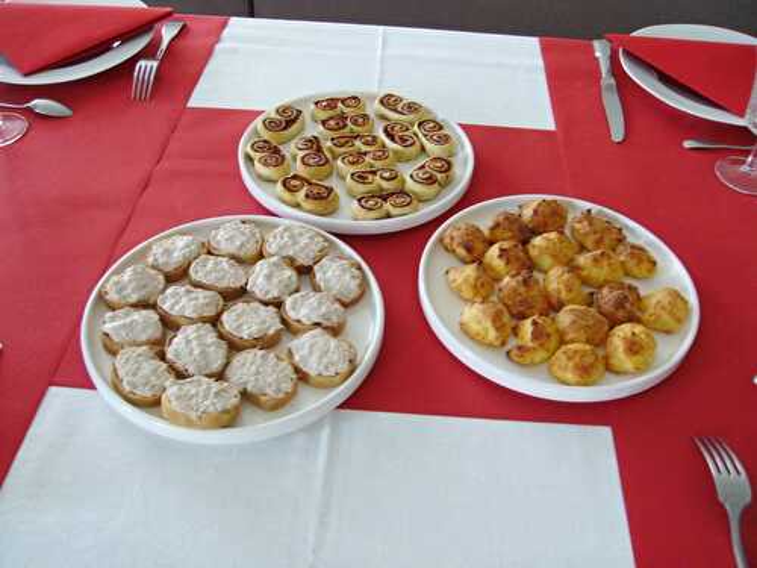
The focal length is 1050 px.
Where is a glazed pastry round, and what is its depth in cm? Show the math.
Pixel: (200, 403)
Endpoints: (161, 402), (239, 405)
Span in pixels = sqrt((239 - 161)**2 + (405 - 402)**2) = 78 px
Actual span ~ 7.2 cm
Depth = focal length * actual span / span in pixels = 1050 * 7.2 / 78 = 96.9 cm
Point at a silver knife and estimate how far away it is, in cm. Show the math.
Pixel: (609, 91)
Endpoints: (600, 40), (619, 141)
Span in pixels = sqrt((619 - 600)**2 + (141 - 40)**2) = 103 px
Actual span ~ 13.5 cm
Depth = focal length * actual span / span in pixels = 1050 * 13.5 / 103 = 137.6 cm
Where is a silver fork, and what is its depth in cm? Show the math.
Pixel: (152, 62)
Endpoints: (133, 99), (176, 20)
Span in pixels = sqrt((176 - 133)**2 + (99 - 20)**2) = 90 px
Actual span ~ 11.6 cm
Depth = focal length * actual span / span in pixels = 1050 * 11.6 / 90 = 135.3 cm
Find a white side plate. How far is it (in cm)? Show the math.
Pixel: (539, 374)
Endpoints: (418, 290), (694, 332)
Span in pixels = sqrt((694 - 418)**2 + (332 - 290)**2) = 279 px
Actual span ~ 28.1 cm
Depth = focal length * actual span / span in pixels = 1050 * 28.1 / 279 = 105.8 cm
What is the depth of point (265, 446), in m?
0.982
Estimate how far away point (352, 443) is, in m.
0.990
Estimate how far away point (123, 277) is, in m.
1.062
